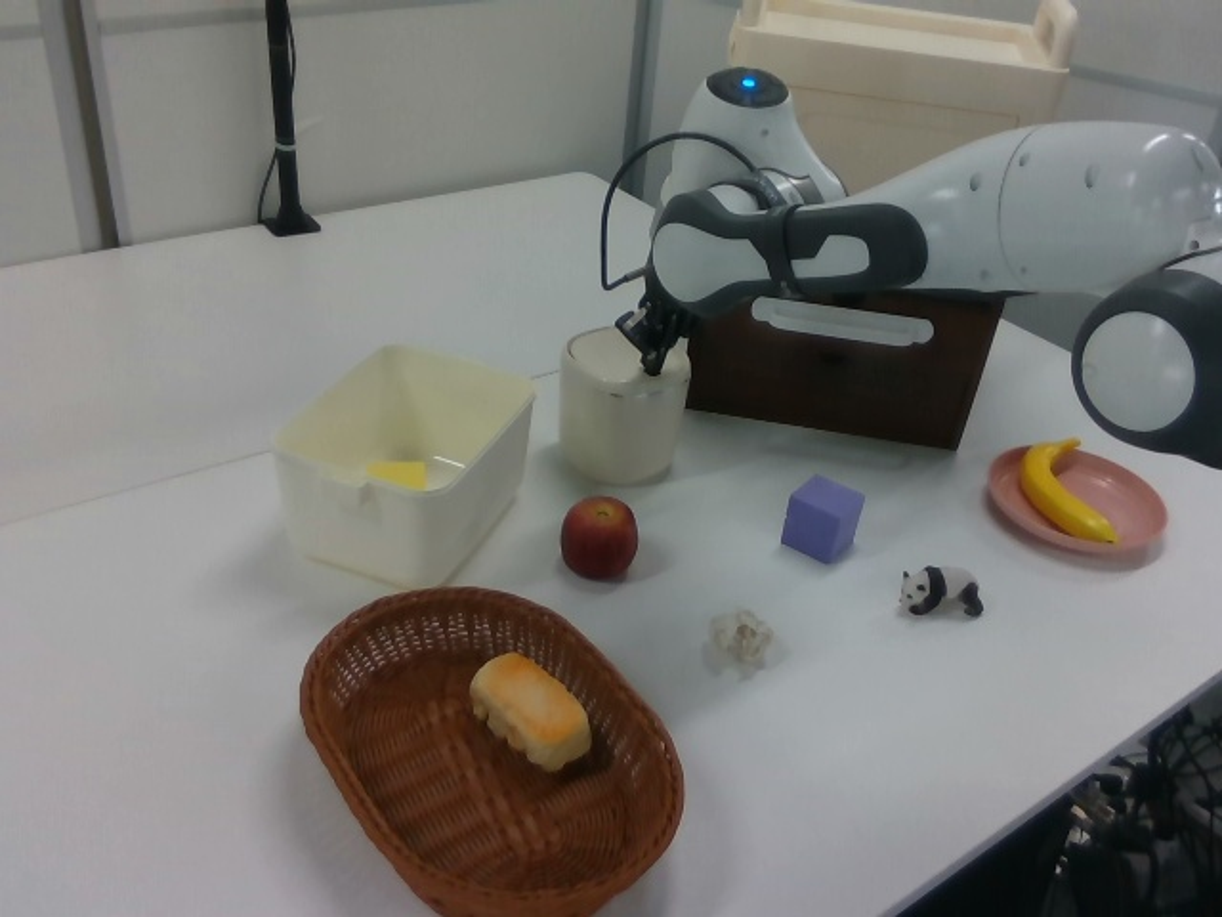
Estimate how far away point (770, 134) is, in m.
0.953
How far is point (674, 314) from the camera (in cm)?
115.4
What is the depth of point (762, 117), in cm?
94.9
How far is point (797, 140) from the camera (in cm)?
96.3
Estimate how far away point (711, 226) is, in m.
0.898
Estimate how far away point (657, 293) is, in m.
1.125
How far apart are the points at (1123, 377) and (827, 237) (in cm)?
24.9
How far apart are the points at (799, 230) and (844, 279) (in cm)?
5.0
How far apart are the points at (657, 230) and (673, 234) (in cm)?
2.4
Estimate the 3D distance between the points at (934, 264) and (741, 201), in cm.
18.9
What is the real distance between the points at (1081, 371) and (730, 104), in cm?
40.5
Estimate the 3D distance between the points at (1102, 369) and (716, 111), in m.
0.426
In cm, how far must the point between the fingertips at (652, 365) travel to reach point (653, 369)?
1.5
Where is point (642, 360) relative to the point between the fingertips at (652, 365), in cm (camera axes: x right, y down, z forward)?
-1.1, -0.5, -1.6
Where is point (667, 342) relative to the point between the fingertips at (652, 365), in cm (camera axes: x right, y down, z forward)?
1.5, -2.1, -3.6
